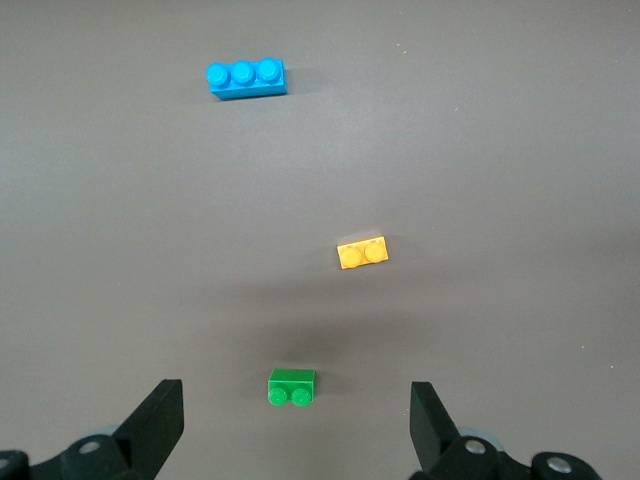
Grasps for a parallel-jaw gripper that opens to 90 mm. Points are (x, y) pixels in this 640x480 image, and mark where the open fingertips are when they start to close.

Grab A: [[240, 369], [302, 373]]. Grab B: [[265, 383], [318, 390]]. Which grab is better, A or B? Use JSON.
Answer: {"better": "B", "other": "slips"}

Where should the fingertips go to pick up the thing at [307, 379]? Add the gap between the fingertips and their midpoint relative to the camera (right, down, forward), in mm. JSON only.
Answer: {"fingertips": [[288, 406], [296, 365]], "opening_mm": 62, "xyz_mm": [-43, 199, 544]}

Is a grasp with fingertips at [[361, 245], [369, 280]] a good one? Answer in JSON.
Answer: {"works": false, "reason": "finger_hits_object"}

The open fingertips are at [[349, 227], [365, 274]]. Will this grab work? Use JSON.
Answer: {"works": true}

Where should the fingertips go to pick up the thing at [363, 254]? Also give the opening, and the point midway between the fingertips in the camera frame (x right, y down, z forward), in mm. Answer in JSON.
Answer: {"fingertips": [[357, 232], [365, 267]], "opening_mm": 49, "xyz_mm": [51, 8, 522]}

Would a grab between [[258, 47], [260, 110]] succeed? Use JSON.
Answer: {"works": true}

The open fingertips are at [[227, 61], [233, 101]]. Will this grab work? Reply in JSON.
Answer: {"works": true}

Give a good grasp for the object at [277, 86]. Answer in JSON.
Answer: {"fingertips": [[232, 59], [261, 103]]}

